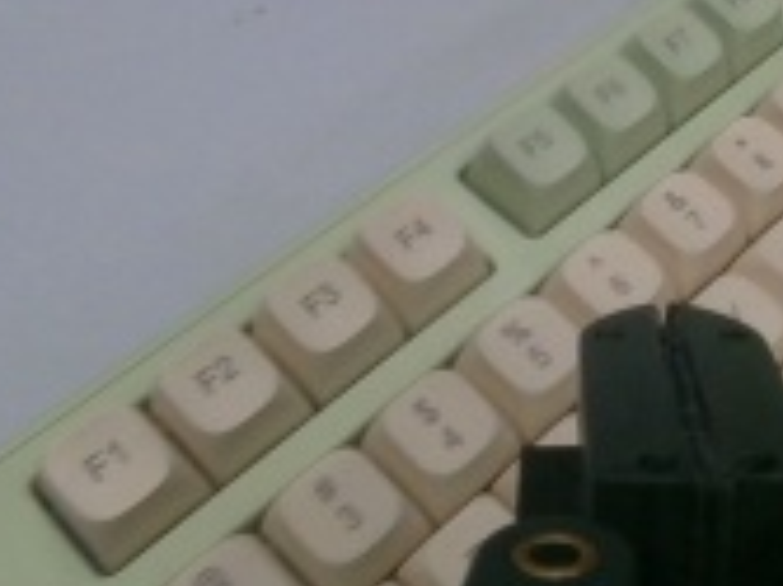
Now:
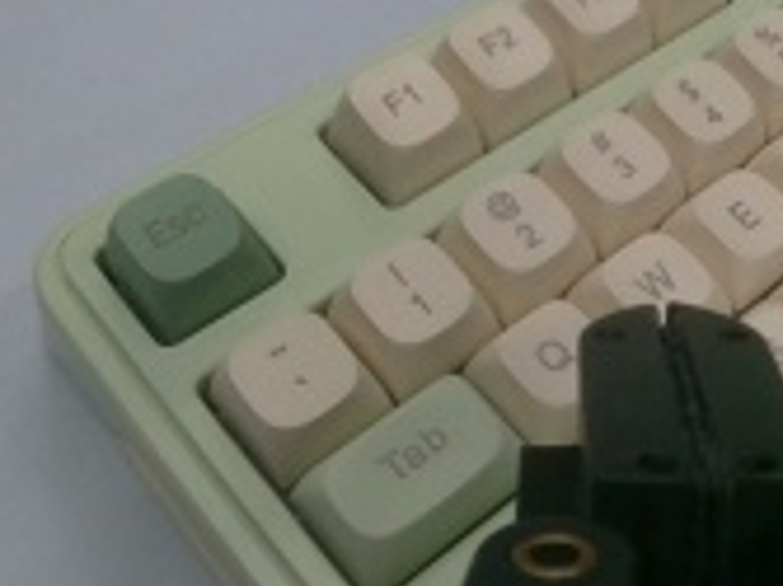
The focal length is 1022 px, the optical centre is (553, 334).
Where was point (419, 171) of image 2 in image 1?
[128, 537]
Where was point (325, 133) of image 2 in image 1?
[37, 487]
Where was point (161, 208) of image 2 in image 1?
out of view
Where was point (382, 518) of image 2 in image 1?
out of view
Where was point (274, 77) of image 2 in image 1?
[37, 350]
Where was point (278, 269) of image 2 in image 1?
out of view
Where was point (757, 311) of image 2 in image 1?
out of view
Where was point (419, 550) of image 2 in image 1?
out of view
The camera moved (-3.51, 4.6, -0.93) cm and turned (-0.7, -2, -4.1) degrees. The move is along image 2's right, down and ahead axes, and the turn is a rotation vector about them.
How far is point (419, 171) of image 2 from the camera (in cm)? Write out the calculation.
Same point in image 1: (128, 537)
Lens distortion: small
Without the rotation = (128, 537) rotated by (0.7, 2, 4.1) degrees = (157, 492)
Parallax in y = 492 - 171 = 321 px
Pixels from centre = 492 - 334 = 158 px
Depth = (focal length * move down - pixels from centre * move ahead) / parallax = (1022 * 4.6 - 158 * (-0.93)) / 321 = (4701.2 - (-146.94)) / 321 = 4848.14 / 321 = 15.1 cm
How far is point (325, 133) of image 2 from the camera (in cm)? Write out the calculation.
Same point in image 1: (37, 487)
Lens distortion: small
Without the rotation = (37, 487) rotated by (0.7, 2, 4.1) degrees = (73, 436)
Parallax in y = 436 - 133 = 303 px
Pixels from centre = 436 - 334 = 102 px
Depth = (focal length * move down - pixels from centre * move ahead) / parallax = (1022 * 4.6 - 102 * (-0.93)) / 303 = (4701.2 - (-94.86)) / 303 = 4796.06 / 303 = 15.8 cm
